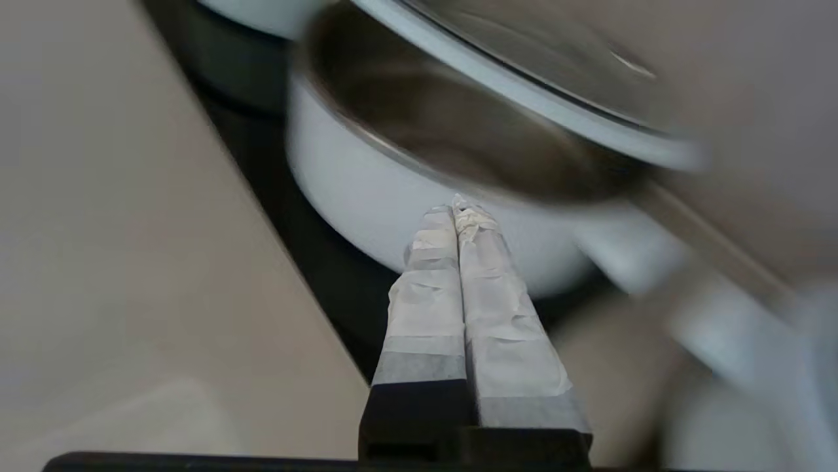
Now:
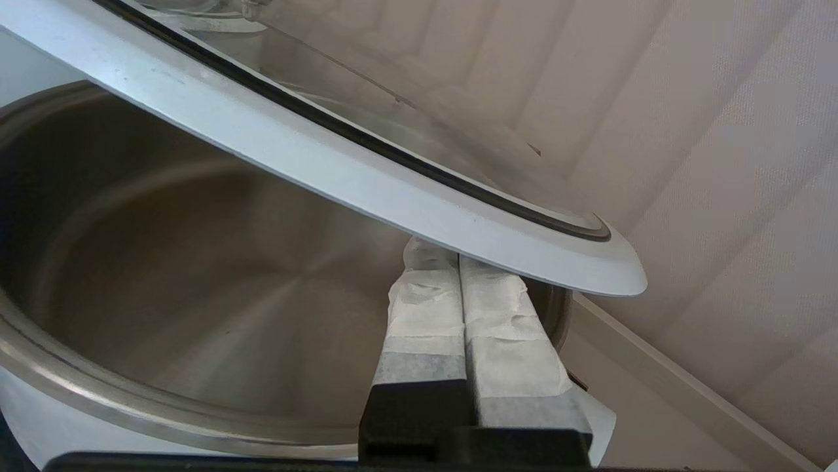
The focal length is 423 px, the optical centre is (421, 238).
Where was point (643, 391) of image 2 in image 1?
[710, 265]
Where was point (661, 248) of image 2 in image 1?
[747, 147]
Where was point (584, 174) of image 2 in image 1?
[688, 83]
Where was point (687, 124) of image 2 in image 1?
[793, 36]
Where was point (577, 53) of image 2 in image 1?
out of view
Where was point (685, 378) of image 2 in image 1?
[749, 257]
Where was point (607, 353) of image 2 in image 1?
[683, 236]
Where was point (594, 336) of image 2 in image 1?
[674, 222]
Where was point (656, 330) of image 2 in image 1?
[730, 218]
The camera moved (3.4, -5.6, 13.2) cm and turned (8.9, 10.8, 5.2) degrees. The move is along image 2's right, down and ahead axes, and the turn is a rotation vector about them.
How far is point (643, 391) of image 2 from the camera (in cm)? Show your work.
Match in image 1: (710, 265)
Lens distortion: small
With the camera's turn undone = (710, 265) rotated by (-8.9, -10.8, -5.2) degrees = (613, 305)
Disparity in y = 305 - 391 = -86 px
Pixels from centre = 305 - 238 = 67 px
Depth = (focal length × move down - pixels from centre × move ahead) / disparity = (423 × (-5.6) - 67 × 13.2) / (-86) = (-2368.8 - 884.4) / (-86) = -3253.2 / (-86) = 37.8 cm
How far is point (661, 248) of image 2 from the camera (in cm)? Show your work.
Match in image 1: (747, 147)
Lens distortion: small
With the camera's turn undone = (747, 147) rotated by (-8.9, -10.8, -5.2) degrees = (624, 198)
Disparity in y = 198 - 248 = -50 px
Pixels from centre = 198 - 238 = -40 px
Depth = (focal length × move down - pixels from centre × move ahead) / disparity = (423 × (-5.6) - (-40) × 13.2) / (-50) = (-2368.8 - (-528)) / (-50) = -1840.8 / (-50) = 36.8 cm
